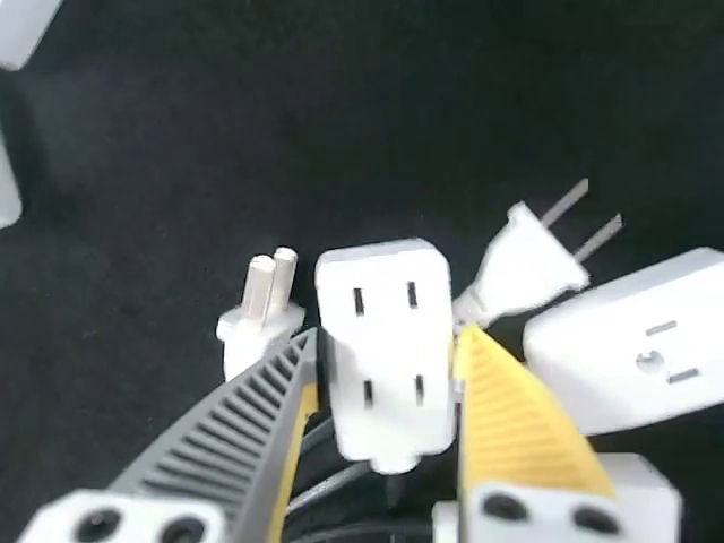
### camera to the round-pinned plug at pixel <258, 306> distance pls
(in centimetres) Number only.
12

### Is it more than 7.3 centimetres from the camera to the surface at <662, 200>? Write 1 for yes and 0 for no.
1

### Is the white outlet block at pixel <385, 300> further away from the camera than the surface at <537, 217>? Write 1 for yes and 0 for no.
0

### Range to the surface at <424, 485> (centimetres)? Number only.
14

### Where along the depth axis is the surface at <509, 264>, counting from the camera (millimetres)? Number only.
131

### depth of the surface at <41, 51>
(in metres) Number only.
0.13

